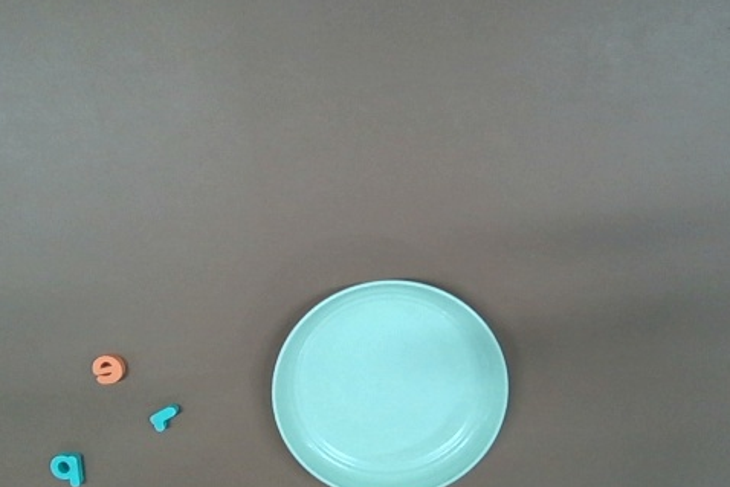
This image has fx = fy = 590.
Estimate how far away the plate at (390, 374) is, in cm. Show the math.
Physical size ≈ 20.0 cm
Edges: (272, 390), (507, 390)
Size in pixels = 507 − 272 = 235 px
Depth = focal length × physical size / size in pixels = 590 × 20.0 / 235 = 50.2 cm
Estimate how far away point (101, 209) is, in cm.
48.1
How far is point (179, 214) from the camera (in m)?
0.482
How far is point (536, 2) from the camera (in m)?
0.444
